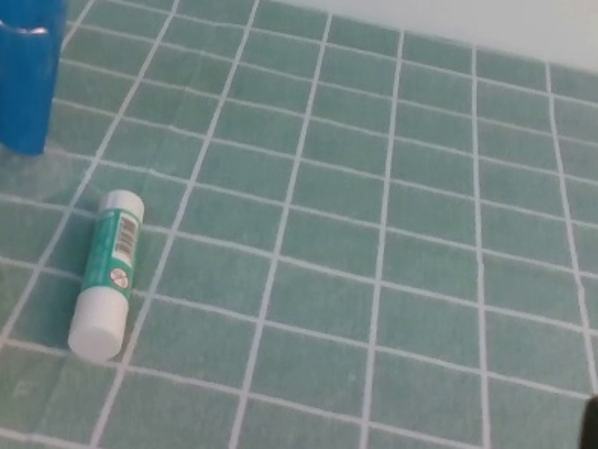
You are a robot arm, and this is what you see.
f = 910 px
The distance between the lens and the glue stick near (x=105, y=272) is 371 mm.
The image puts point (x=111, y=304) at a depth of 360 mm.
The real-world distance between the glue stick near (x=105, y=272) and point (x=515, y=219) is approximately 226 mm.
